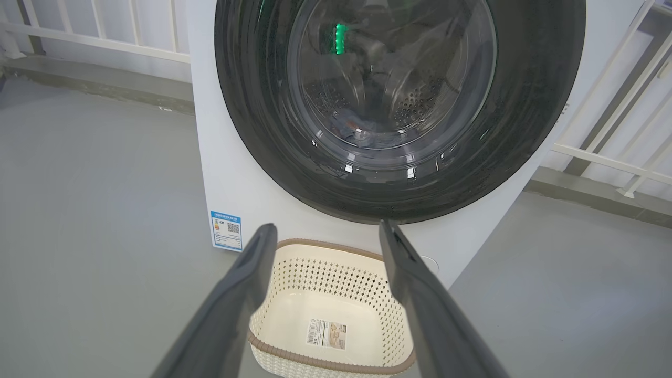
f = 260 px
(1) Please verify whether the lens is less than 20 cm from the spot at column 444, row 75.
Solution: No.
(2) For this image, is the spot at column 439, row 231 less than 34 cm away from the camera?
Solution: No.
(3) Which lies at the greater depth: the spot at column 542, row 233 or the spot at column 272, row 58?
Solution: Farther: the spot at column 542, row 233
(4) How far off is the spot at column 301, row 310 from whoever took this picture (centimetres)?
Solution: That's 52.8 cm.
